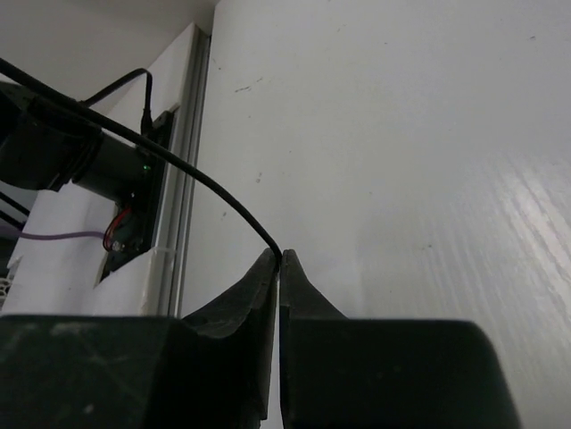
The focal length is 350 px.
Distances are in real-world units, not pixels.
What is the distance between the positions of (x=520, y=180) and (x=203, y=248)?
21.4 cm

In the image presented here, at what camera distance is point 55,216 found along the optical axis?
0.639 meters

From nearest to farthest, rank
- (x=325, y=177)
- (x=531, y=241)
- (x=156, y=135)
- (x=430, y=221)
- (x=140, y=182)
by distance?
(x=531, y=241)
(x=430, y=221)
(x=325, y=177)
(x=140, y=182)
(x=156, y=135)

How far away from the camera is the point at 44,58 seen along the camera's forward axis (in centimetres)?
57.3

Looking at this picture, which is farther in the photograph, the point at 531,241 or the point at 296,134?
the point at 296,134

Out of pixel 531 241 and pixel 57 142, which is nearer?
pixel 531 241

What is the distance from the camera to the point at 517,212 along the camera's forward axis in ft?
0.449

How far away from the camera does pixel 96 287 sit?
0.372 m

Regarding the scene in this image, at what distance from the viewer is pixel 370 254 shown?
173 mm

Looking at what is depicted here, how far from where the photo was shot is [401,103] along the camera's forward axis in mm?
201

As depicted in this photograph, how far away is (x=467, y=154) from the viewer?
0.529ft

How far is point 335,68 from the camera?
0.845 ft

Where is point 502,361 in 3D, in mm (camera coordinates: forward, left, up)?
(120, -73, -52)

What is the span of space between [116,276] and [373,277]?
0.909ft

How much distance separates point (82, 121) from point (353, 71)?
246 millimetres

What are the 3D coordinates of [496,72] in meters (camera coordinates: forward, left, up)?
(0.168, -0.099, 0.068)

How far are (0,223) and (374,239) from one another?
6.582ft
